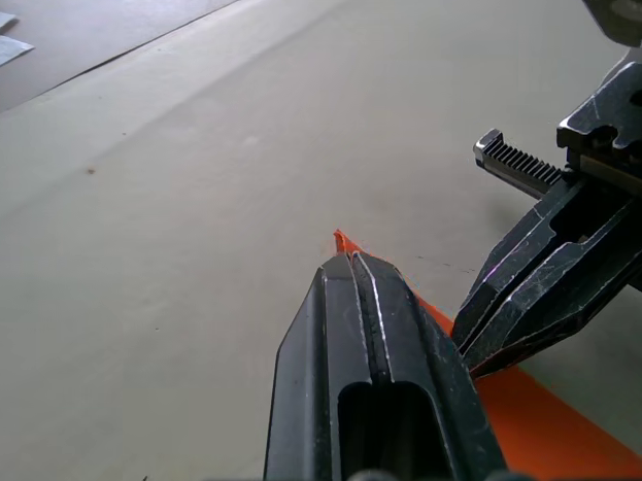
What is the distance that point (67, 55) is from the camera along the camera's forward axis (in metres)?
0.22

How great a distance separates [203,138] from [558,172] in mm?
156

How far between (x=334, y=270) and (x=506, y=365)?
0.212 ft

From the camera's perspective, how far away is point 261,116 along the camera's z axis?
0.696 feet

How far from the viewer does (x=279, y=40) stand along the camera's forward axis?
0.887 ft

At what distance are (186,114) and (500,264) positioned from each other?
0.540 feet

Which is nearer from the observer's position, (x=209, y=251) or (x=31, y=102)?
(x=209, y=251)

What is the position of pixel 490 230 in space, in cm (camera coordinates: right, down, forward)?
(7.3, -0.4, 17.4)

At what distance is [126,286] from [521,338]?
0.12 m

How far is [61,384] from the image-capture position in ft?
0.38

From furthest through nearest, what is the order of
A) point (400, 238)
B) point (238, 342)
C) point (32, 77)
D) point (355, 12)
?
point (355, 12) → point (32, 77) → point (400, 238) → point (238, 342)

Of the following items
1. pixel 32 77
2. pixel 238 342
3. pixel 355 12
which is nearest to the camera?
pixel 238 342

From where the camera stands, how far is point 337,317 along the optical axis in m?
0.07

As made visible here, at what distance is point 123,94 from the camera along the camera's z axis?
0.685 feet

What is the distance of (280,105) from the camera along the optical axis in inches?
8.69

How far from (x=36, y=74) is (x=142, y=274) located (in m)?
0.14

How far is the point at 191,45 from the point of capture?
0.823 ft

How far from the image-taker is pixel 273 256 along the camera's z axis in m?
0.15

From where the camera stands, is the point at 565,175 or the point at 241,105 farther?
the point at 241,105

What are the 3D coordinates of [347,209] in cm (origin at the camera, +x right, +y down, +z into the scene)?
(1.2, -1.3, 17.4)

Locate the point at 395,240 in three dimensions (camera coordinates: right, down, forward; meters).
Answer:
(0.030, 0.000, 0.165)

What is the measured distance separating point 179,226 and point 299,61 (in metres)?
0.15

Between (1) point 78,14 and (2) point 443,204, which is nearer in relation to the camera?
(2) point 443,204
